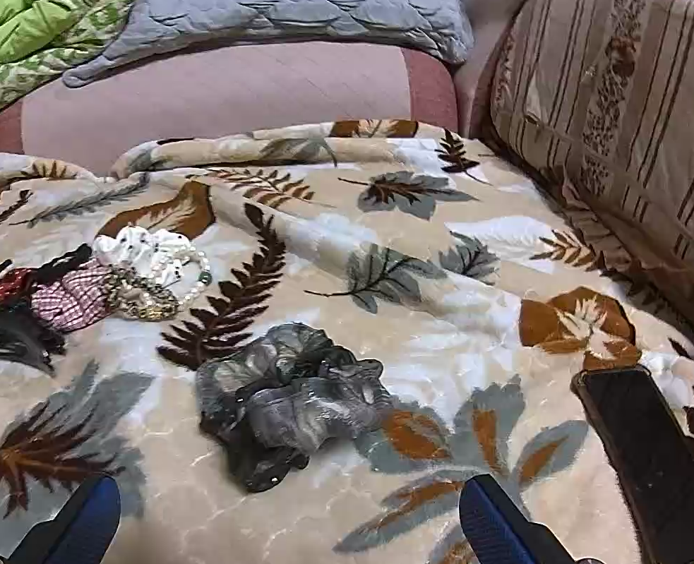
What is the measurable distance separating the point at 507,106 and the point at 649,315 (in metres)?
0.418

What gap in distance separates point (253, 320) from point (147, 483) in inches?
5.80

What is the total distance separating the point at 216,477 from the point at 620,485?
0.778ft

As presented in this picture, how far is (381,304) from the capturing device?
12.98 inches

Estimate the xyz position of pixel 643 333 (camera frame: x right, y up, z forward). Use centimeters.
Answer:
(25.8, -3.1, 30.9)

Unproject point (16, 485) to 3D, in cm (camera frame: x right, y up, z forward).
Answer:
(-18.9, -11.1, 17.5)

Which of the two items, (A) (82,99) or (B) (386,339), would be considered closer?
(B) (386,339)

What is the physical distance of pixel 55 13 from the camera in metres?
0.455

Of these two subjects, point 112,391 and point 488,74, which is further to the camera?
point 488,74

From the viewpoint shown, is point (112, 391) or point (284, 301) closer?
point (112, 391)

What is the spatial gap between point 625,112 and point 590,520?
1.448 feet

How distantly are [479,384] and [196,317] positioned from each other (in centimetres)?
20.8

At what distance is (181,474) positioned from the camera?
0.640 ft

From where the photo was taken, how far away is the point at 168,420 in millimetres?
220

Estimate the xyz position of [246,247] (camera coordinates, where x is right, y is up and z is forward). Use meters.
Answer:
(-0.091, 0.033, 0.389)

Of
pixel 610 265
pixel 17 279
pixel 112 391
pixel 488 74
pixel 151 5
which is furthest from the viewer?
pixel 488 74

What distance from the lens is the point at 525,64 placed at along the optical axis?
0.566 metres

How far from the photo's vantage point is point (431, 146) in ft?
2.079

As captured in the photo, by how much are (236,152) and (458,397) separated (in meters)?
0.437

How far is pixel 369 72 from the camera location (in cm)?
63.9

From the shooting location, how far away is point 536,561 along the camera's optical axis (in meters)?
0.066

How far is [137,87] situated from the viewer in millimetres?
559

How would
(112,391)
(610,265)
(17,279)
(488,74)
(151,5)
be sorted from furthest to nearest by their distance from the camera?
(488,74), (151,5), (610,265), (17,279), (112,391)
